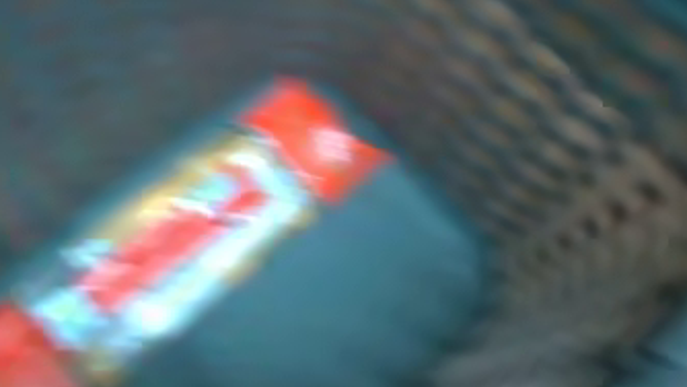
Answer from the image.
**Estimate depth: the red-and-yellow packet at (138, 264). I need it in inches. Round it. Spell it out.**
sixteen inches

**Would you say the spot at (175, 173) sits under 37 inches away from the camera? Reply YES or NO.**
YES

**Answer this for the image: the spot at (393, 25) closer to the camera than the spot at (344, 221)? Reply YES or NO.**
YES

**Find the depth of the spot at (204, 340). I need it in inches. Round it. Spell it out.**
sixteen inches

**So how far away from us is the spot at (258, 227) in this picture? I need it in inches. Round it. Spell it out.**
seventeen inches

**What distance separates the spot at (173, 36) from the camera? I need it in inches. Round it. Spell it out.**
fifteen inches

